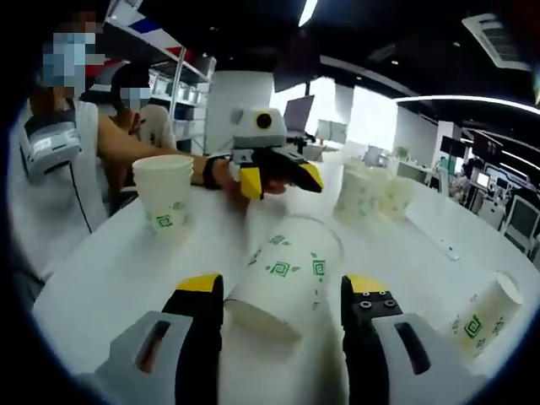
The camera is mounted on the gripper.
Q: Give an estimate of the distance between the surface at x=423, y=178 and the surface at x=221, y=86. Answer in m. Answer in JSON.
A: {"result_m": 5.3}
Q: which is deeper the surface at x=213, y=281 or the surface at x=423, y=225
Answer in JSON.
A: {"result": "surface at x=423, y=225"}
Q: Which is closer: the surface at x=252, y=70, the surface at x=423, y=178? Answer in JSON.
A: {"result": "surface at x=423, y=178"}
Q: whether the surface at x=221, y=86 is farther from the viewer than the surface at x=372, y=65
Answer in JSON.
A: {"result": true}
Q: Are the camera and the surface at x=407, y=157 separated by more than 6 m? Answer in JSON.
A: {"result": false}
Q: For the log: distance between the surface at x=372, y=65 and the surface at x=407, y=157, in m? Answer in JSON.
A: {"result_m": 2.3}
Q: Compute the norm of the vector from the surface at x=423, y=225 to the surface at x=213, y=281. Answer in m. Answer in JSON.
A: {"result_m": 0.4}
